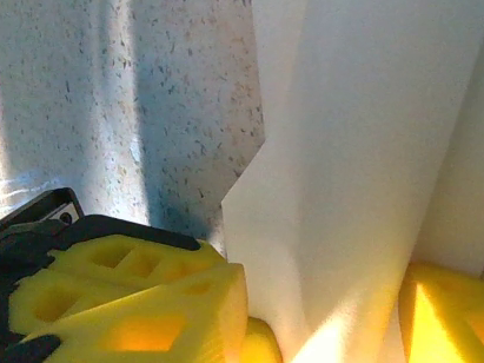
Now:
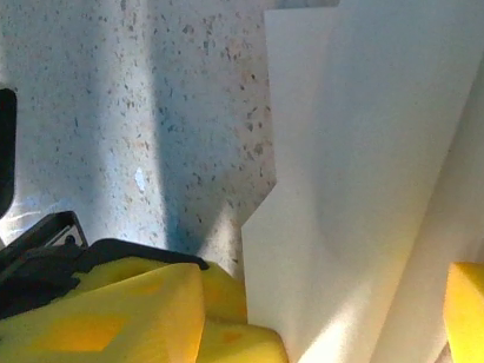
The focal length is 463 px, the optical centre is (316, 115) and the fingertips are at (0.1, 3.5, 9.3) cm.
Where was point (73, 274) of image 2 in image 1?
[49, 251]
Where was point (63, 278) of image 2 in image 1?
[37, 256]
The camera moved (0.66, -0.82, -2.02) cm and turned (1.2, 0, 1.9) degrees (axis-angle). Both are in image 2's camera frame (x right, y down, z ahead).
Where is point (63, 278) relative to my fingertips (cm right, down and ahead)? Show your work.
Same point in image 1: (37, 256)
Lens distortion: too large to triangulate
Depth ≈ 13.4 cm
Right of the camera = (x - centre x) × depth / focal length = (63 - 316) × 13.4 / 463 = -7.3 cm
Down from the camera = (y - centre y) × depth / focal length = (278 - 115) × 13.4 / 463 = 4.7 cm
Offset = (right, down, depth) - fingertips = (-7.3, 4.7, 13.4) - (0.1, 3.5, 9.3) = (-7.4, 1.2, 4.1) cm
Would closing now pinch that exact spot? no
